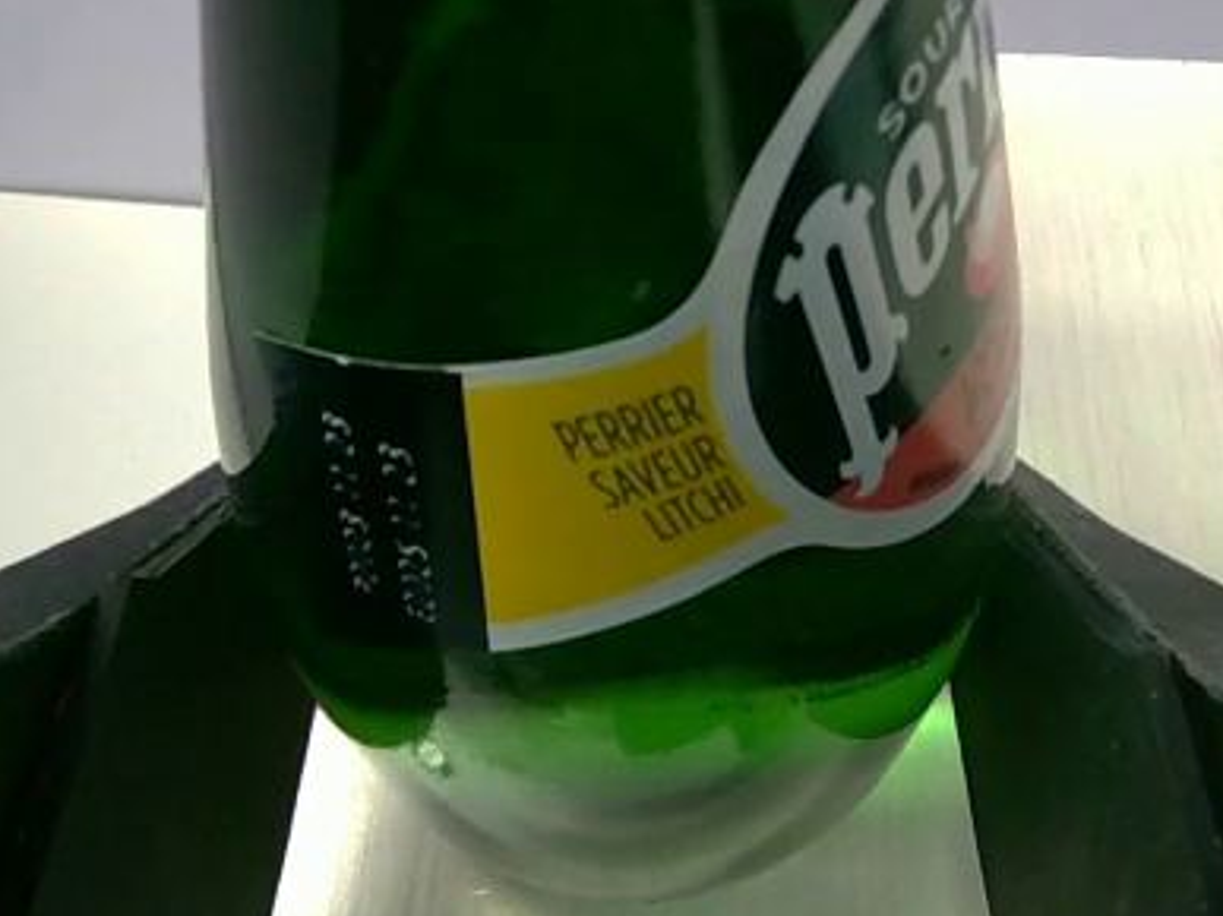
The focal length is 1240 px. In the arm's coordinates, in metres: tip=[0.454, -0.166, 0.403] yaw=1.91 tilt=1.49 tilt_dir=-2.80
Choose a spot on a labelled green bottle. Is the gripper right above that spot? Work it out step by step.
Labelled green bottle: pixel (576, 168)
Where the gripper would land: (647, 448)
Error right in the picture ≈ -0.005 m
Error up in the picture ≈ -0.014 m (as if seen from straight overhead; perspective puts the point's pixel above the landing spot)
Picture right, in the arm's axes = (cos(yaw), sin(yaw)) = (cos(1.91), sin(1.91)) = (-0.333, 0.943)
Picture up, in the arm's axes = (-sin(yaw), cos(yaw)) = (-0.943, -0.333)
Move = error right × picture right + error up × picture up = -0.005 × (-0.333, 0.943) + (-0.014) × (-0.943, -0.333) = (0.015, 0.000) m
Target = tip + move = (0.454, -0.166) + (0.015, 0.000) = (0.469, -0.166) m
Distance to move = √(0.015² + 0.000²) = 0.015 m
Lined up (within 0.02 m)? 0.015 < 0.02, so yes
